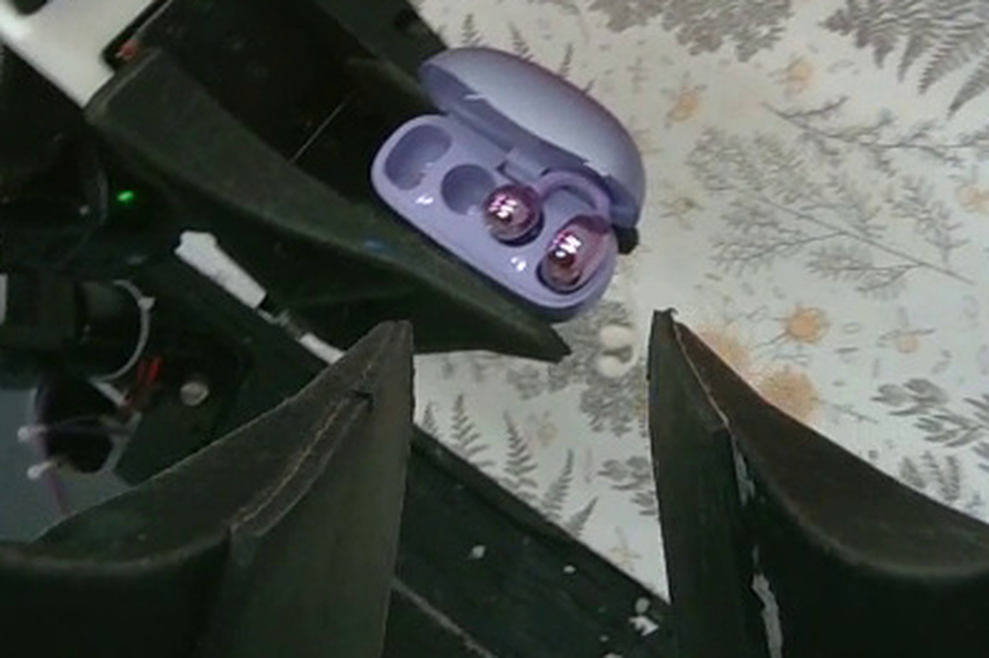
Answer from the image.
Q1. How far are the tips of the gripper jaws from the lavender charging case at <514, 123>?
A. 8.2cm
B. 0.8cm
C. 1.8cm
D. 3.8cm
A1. A

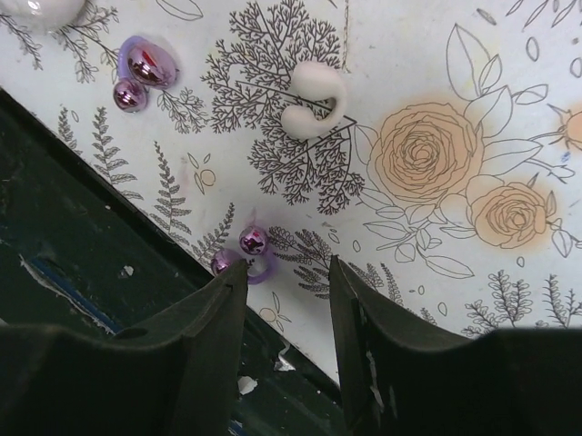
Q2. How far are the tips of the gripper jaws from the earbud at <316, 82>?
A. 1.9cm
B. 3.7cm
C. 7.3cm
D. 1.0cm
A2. C

